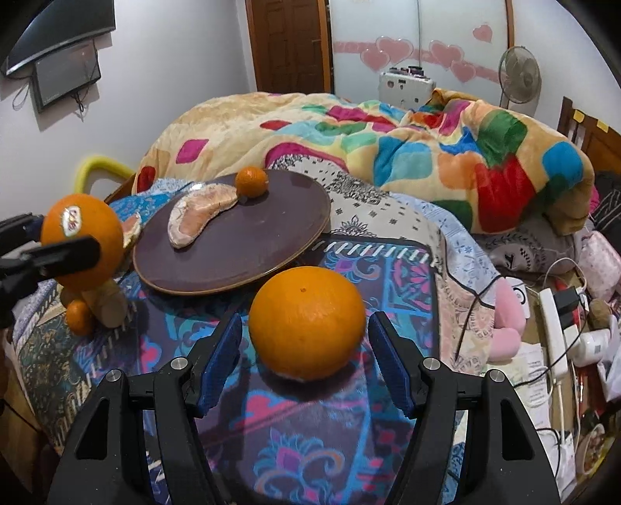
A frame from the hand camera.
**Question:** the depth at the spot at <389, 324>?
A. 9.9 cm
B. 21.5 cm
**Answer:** A. 9.9 cm

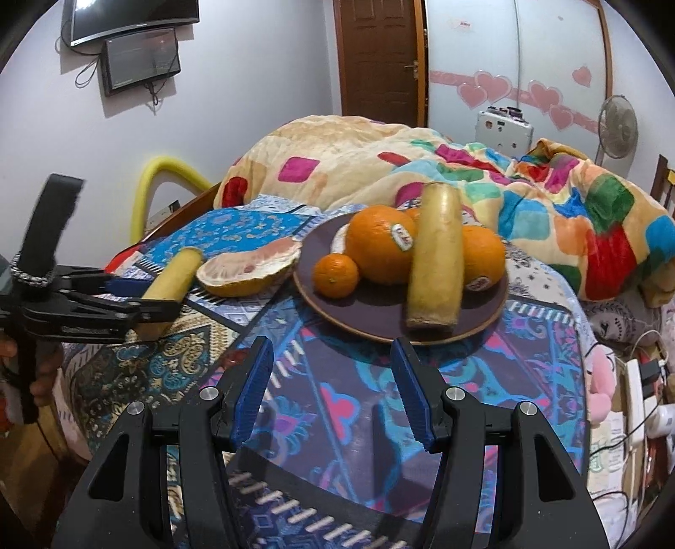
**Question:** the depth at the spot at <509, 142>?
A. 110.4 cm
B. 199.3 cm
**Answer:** A. 110.4 cm

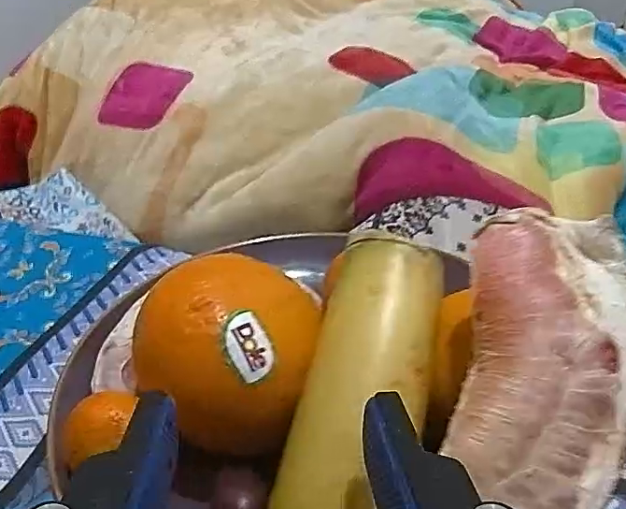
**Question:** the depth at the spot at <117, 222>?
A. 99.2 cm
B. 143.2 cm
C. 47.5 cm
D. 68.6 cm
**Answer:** C. 47.5 cm

